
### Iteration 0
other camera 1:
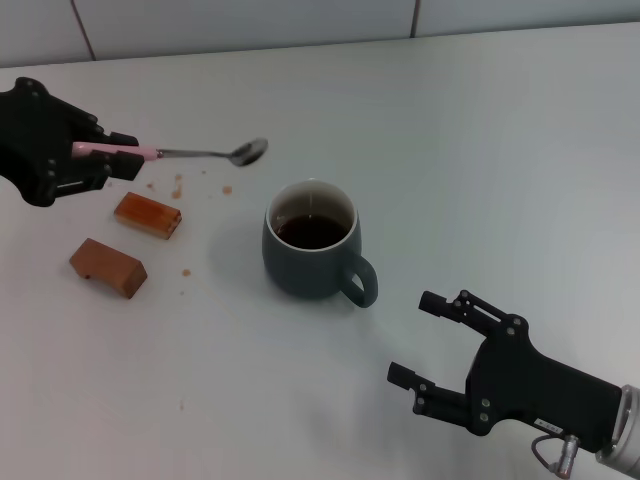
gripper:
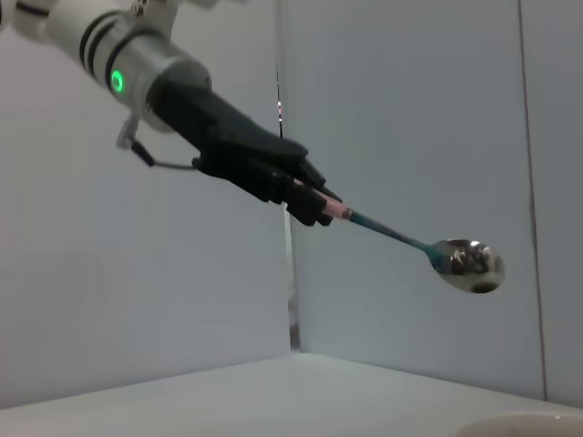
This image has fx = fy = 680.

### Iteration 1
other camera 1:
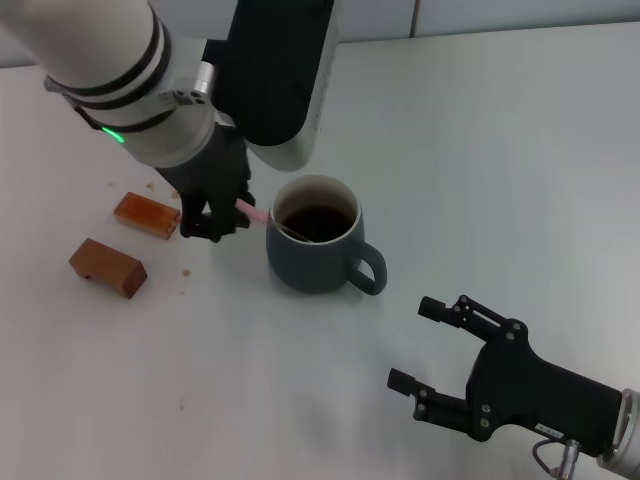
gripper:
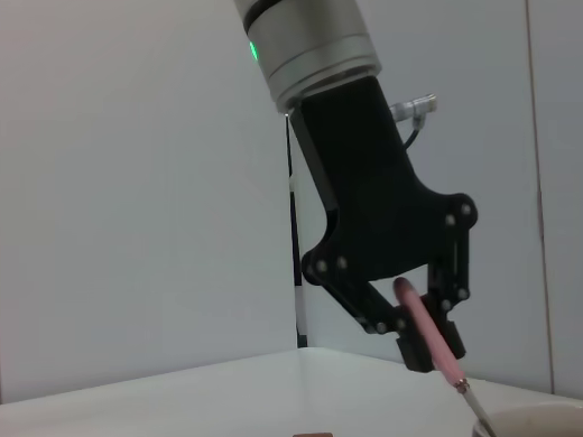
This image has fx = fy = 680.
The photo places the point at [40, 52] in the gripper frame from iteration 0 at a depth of 81.1 centimetres.
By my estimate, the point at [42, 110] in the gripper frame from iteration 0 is 80.9 centimetres from the camera.
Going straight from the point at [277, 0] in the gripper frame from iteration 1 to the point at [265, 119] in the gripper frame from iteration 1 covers 64.6 centimetres.
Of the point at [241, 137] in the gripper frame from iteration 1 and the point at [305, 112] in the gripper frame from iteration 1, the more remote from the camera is the point at [241, 137] in the gripper frame from iteration 1.
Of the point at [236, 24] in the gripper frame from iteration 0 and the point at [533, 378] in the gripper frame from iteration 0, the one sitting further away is the point at [236, 24] in the gripper frame from iteration 0.
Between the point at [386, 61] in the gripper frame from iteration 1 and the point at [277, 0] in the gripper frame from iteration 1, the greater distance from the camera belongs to the point at [386, 61] in the gripper frame from iteration 1.
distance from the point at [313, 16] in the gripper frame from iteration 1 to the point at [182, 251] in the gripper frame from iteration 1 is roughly 61.0 centimetres
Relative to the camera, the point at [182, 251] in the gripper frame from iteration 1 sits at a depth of 89.2 centimetres.
